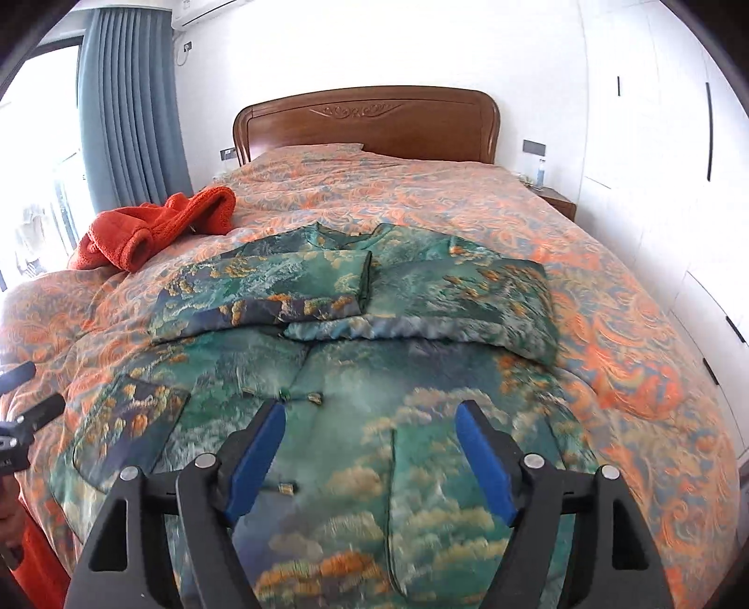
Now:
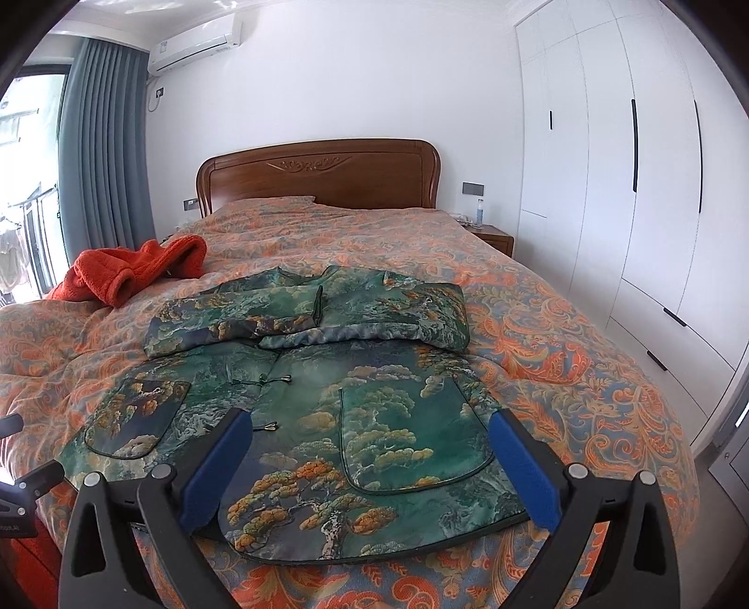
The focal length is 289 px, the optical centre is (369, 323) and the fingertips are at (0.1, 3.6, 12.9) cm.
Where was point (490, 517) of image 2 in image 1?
out of view
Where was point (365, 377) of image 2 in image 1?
[429, 409]
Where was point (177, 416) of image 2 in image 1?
[170, 444]
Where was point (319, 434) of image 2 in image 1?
[358, 506]
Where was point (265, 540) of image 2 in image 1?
out of view
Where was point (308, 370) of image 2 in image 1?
[347, 388]
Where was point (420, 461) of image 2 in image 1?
[494, 561]
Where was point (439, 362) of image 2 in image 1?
[527, 385]
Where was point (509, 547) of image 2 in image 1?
out of view
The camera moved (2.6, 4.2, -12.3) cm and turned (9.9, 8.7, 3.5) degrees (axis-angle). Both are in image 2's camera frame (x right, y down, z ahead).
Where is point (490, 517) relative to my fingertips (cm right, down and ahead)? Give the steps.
In image 1: out of view, so can't triangulate
Depth ≈ 16.5 cm
Right of the camera ≈ 9.0 cm
Down from the camera ≈ 14.5 cm
Offset = (right, down, depth) − fingertips = (9.0, 14.5, 16.5) − (0.1, 3.6, 12.9) = (8.9, 10.9, 3.6) cm
If I closed now, would that point be between the fingertips? no
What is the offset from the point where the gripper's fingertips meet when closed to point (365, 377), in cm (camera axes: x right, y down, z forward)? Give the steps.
In image 1: (429, 409)
Lens distortion: small
With the camera's turn undone = (429, 409) rotated by (-9.9, -8.7, -3.5) degrees = (394, 462)
Parallax in y = 462 − 377 = 85 px
Pixels from centre = 462 − 323 = 139 px
Depth = (focal length × move down − pixels from centre × move ahead) ÷ parallax = (289 × 4.2 − 139 × (-12.3)) ÷ 85 = (1213.8 − (-1709.7)) ÷ 85 = 2923.5 ÷ 85 = 34.4 cm
Right of the camera = (x − centre x) × depth ÷ focal length = (365 − 369) × 34.4 ÷ 289 = -0.5 cm
Down from the camera = (y − centre y) × depth ÷ focal length = (377 − 323) × 34.4 ÷ 289 = 6.4 cm
Offset = (right, down, depth) − fingertips = (-0.5, 6.4, 34.4) − (0.1, 3.6, 12.9) = (-0.6, 2.8, 21.5) cm
If I closed now, would that point be between the fingertips? no
